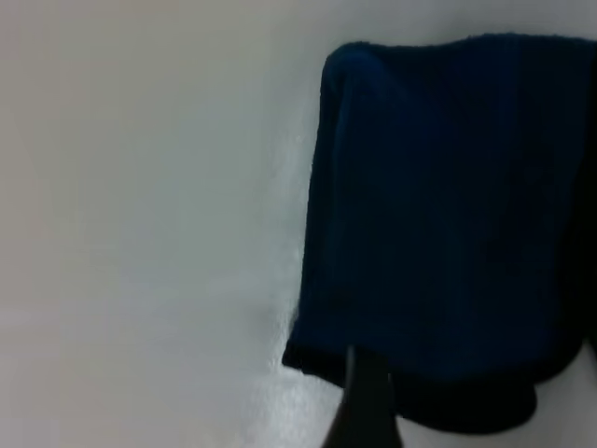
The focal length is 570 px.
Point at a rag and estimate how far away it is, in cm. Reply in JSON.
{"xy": [448, 206], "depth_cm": 19.9}
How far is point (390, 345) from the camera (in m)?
0.204
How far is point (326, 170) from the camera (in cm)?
20.4
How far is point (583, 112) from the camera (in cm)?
19.6
